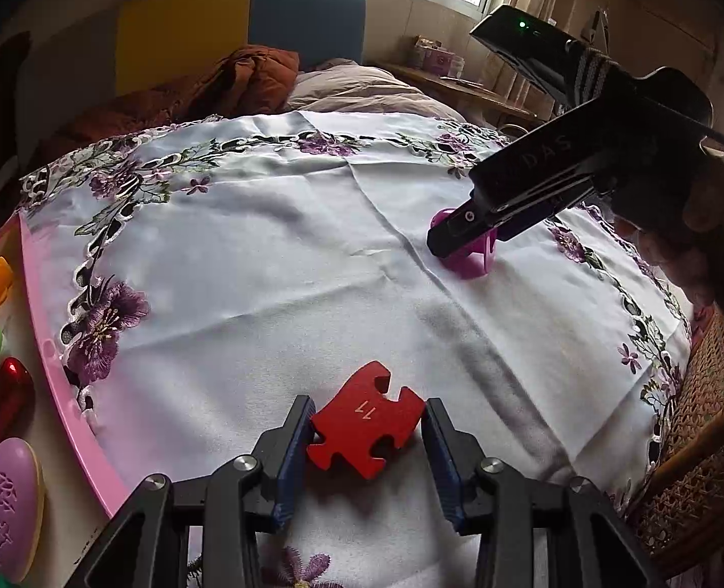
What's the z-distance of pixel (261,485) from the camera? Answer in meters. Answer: 0.068
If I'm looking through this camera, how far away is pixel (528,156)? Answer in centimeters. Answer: 10.4
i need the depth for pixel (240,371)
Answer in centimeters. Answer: 12.9
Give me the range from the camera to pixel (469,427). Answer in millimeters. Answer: 128
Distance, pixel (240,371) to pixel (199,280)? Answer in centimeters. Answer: 6.5
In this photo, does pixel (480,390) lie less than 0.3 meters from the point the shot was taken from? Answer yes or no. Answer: Yes.
